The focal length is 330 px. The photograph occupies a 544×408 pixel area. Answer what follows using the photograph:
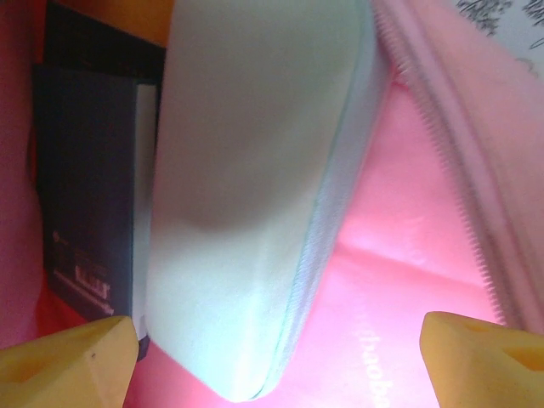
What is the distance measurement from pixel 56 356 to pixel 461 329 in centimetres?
9.0

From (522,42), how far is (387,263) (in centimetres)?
10.8

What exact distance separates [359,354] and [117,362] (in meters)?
0.132

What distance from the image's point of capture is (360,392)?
7.08 inches

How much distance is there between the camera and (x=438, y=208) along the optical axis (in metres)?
0.146

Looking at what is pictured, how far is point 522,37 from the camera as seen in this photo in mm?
132

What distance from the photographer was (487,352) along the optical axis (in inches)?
2.65

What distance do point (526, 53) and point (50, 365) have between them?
0.186 metres

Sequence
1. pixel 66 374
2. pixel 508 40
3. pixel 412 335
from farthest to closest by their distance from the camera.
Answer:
pixel 412 335, pixel 508 40, pixel 66 374

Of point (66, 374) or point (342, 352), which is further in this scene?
point (342, 352)

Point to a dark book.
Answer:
(85, 187)

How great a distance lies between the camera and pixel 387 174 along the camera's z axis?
151mm

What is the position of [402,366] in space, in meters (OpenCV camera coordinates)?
(0.064, 0.081, 0.164)

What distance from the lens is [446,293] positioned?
0.490 feet

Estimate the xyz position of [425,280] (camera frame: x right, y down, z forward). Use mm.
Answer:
(70, 35, 153)

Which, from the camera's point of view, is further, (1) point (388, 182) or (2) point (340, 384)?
(2) point (340, 384)

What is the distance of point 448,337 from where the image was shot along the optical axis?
8.0 centimetres

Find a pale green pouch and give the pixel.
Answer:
(255, 187)

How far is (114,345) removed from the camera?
82mm
